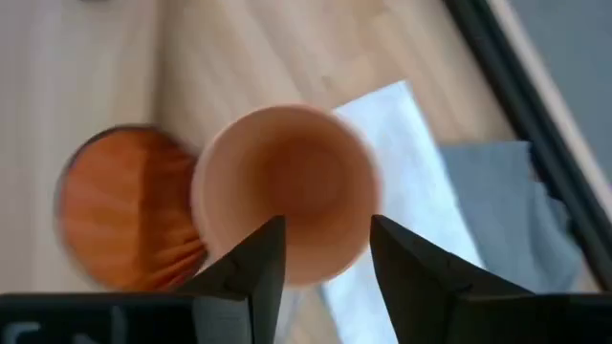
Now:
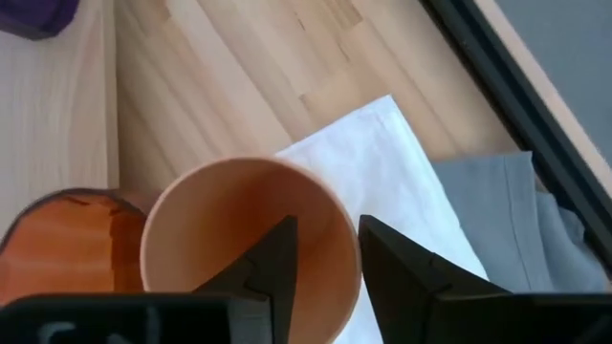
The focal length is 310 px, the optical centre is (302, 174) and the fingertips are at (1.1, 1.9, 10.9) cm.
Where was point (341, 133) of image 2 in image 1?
[358, 110]
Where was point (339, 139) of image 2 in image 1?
[356, 116]
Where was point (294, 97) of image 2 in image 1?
[317, 77]
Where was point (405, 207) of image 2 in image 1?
[411, 182]
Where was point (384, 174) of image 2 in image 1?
[394, 150]
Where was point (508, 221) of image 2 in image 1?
[501, 205]
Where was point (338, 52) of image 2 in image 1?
[362, 38]
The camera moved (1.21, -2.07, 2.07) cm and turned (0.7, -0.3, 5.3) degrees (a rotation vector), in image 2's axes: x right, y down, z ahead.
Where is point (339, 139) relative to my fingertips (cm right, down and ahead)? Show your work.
Match in image 1: (356, 116)
Lens distortion: small
Without the rotation = (356, 116) rotated by (-0.7, 0.3, -5.3) degrees = (352, 115)
Disparity in y = 115 - 139 = -24 px
Pixels from centre = 115 - 174 = -59 px
Depth = (focal length * move down - pixels from centre * move ahead) / disparity = (310 * (-2.07) - (-59) * 2.07) / (-24) = (-641.7 - (-122.13)) / (-24) = -519.57 / (-24) = 21.6 cm
Right of the camera = (x - centre x) * depth / focal length = (339 - 302) * 21.6 / 310 = 2.6 cm
Down from the camera = (y - centre y) * depth / focal length = (139 - 174) * 21.6 / 310 = -2.4 cm
Offset = (right, down, depth) - fingertips = (2.6, -2.4, 21.6) - (1.1, 1.9, 10.9) = (1.5, -4.3, 10.7) cm
Between the fingers? no
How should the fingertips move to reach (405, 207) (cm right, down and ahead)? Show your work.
Match in image 1: (411, 182)
Lens distortion: small
Without the rotation = (411, 182) rotated by (-0.7, 0.3, -5.3) degrees = (413, 176)
Disparity in y = 176 - 207 = -31 px
Pixels from centre = 176 - 174 = 2 px
Depth = (focal length * move down - pixels from centre * move ahead) / disparity = (310 * (-2.07) - 2 * 2.07) / (-31) = (-641.7 - 4.14) / (-31) = -645.84 / (-31) = 20.8 cm
Right of the camera = (x - centre x) * depth / focal length = (405 - 302) * 20.8 / 310 = 6.9 cm
Down from the camera = (y - centre y) * depth / focal length = (207 - 174) * 20.8 / 310 = 2.2 cm
Offset = (right, down, depth) - fingertips = (6.9, 2.2, 20.8) - (1.1, 1.9, 10.9) = (5.8, 0.3, 9.9) cm
Between the fingers? no
